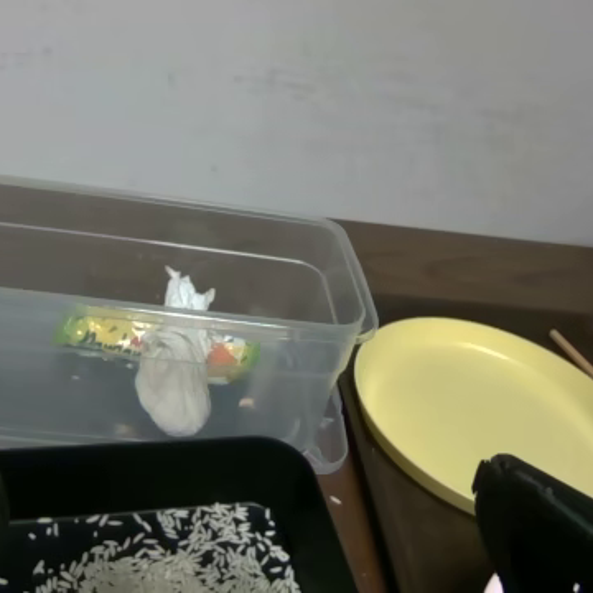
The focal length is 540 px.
How far forward, along the gripper's axis, is the plate @ column 473, row 396 from the tips of the jaws, in millimeters?
Approx. 237 mm
